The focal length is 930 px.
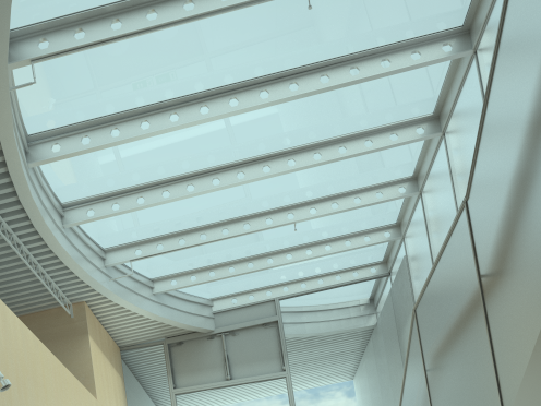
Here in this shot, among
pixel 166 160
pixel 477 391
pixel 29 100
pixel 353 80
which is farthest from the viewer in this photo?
pixel 166 160

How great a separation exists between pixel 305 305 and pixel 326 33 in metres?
7.41

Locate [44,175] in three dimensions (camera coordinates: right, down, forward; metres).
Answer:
(-2.45, -0.30, 10.49)

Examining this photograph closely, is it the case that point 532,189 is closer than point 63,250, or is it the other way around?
point 532,189

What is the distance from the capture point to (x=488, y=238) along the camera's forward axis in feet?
12.8

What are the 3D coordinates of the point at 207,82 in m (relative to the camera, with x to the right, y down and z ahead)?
(-0.61, -1.09, 9.65)

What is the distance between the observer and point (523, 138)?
3384mm

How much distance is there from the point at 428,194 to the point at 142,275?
14.2 feet

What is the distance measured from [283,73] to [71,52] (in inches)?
95.9

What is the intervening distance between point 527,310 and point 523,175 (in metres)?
0.46

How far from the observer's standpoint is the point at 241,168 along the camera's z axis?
1147 centimetres

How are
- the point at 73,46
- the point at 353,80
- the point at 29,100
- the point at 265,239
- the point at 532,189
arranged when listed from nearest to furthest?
the point at 532,189
the point at 73,46
the point at 29,100
the point at 353,80
the point at 265,239

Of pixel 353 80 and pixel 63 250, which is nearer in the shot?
pixel 353 80

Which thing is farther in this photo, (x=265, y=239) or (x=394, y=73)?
(x=265, y=239)

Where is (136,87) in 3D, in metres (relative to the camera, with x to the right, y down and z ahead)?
(-1.26, -1.03, 9.39)

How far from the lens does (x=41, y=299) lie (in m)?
12.6

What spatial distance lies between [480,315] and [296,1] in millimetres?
5233

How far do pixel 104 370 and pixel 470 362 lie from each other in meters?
10.1

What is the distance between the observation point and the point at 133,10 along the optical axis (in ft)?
27.1

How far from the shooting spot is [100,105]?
950 centimetres

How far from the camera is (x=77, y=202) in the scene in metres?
11.3

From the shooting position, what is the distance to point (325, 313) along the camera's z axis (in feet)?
52.8

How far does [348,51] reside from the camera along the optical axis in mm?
9843
